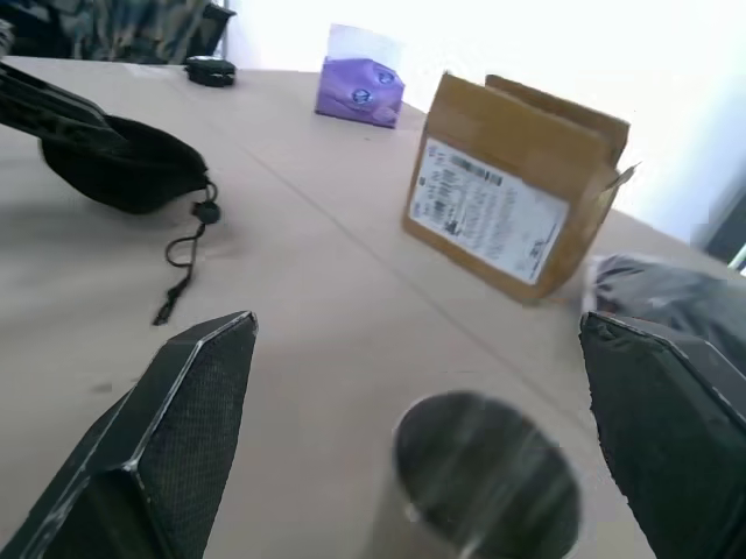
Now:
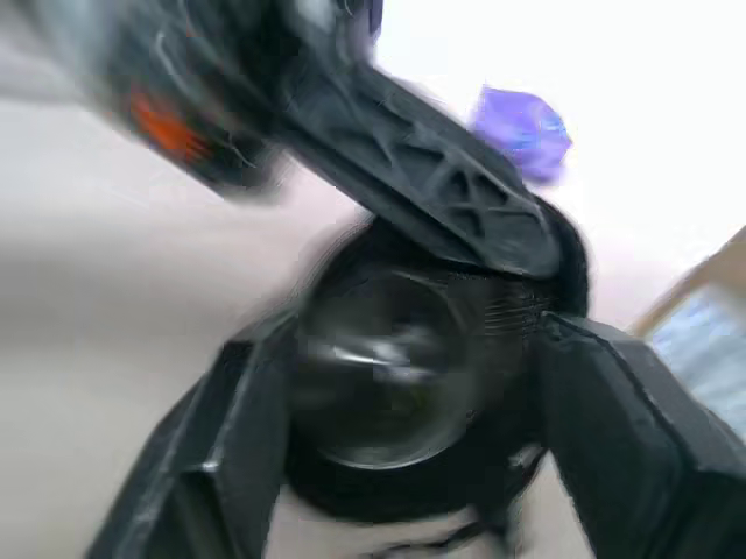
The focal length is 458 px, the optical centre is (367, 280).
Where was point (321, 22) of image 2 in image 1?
out of view
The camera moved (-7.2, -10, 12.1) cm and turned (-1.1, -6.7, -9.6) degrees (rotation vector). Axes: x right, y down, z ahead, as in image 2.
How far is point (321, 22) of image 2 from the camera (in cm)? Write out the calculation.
Match in image 1: out of view, so can't triangulate
Depth ≈ 9.7 cm
